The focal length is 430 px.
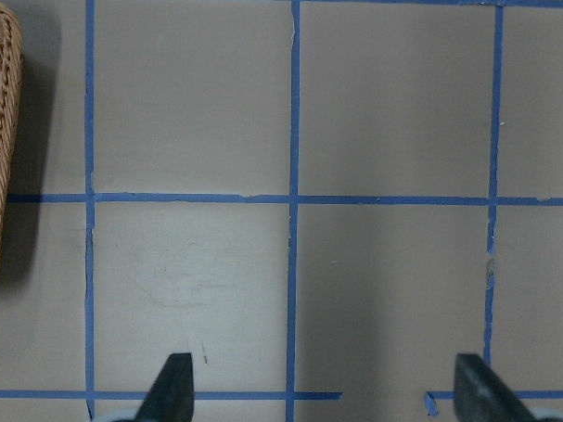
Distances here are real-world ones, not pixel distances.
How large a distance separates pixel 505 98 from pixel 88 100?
494 millimetres

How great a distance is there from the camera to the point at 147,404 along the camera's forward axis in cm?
11.4

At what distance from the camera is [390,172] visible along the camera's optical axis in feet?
1.680

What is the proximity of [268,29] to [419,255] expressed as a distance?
323mm

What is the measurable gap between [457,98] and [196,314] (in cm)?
40.5

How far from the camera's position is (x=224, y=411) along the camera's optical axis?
52.0cm

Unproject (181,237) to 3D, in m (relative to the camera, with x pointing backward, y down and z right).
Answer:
(-0.511, 0.032, -0.119)

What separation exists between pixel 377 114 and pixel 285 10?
0.162 m

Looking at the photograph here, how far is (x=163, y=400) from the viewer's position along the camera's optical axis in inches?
4.59

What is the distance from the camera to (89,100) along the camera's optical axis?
1.652ft

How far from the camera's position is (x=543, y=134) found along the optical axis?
513 millimetres

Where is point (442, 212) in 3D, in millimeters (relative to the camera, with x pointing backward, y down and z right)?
(-515, 2, 194)

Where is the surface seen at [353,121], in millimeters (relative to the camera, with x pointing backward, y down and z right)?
(-509, -107, 86)

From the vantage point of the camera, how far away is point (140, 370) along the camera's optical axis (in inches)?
20.34

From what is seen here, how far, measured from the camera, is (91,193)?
19.99 inches

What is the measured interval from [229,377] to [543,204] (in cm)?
43.4

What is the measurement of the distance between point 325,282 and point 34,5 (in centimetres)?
46.8

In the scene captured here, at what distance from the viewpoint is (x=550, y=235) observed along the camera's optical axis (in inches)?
20.40
